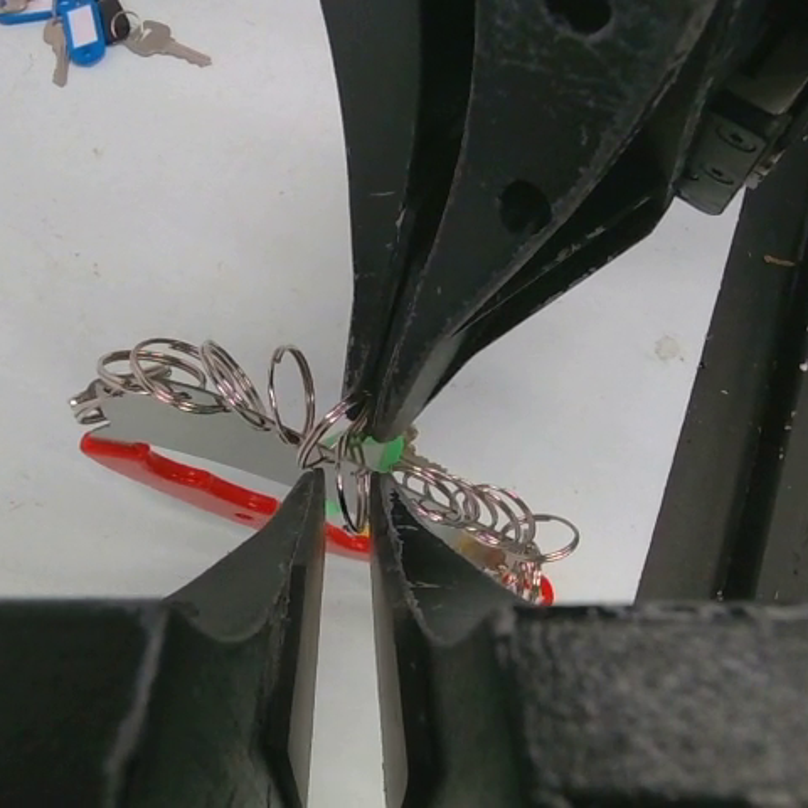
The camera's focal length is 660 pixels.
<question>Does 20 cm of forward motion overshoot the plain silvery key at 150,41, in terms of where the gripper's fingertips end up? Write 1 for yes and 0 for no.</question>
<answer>0</answer>
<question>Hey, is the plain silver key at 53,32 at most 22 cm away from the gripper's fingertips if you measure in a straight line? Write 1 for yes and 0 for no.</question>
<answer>0</answer>
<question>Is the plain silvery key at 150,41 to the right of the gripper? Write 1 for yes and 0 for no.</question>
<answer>0</answer>
